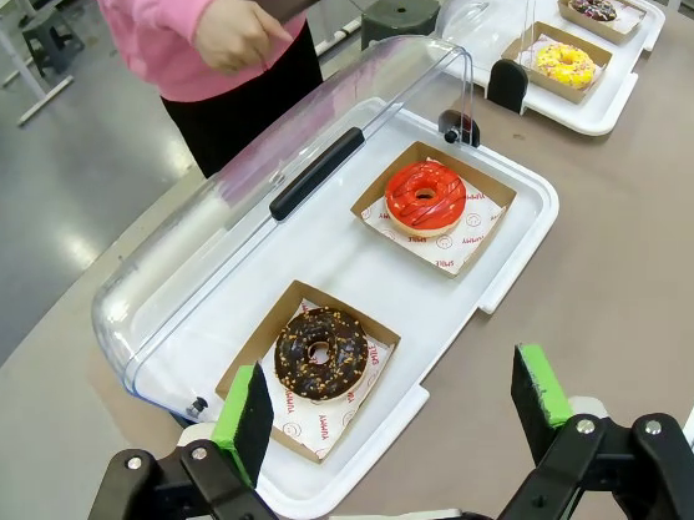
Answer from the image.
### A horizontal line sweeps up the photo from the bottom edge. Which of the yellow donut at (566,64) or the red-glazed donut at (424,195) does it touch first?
the red-glazed donut

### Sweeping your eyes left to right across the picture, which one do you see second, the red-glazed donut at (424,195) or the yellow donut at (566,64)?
the yellow donut

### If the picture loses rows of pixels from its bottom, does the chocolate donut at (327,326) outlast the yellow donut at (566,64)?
no

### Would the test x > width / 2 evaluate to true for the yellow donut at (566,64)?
yes

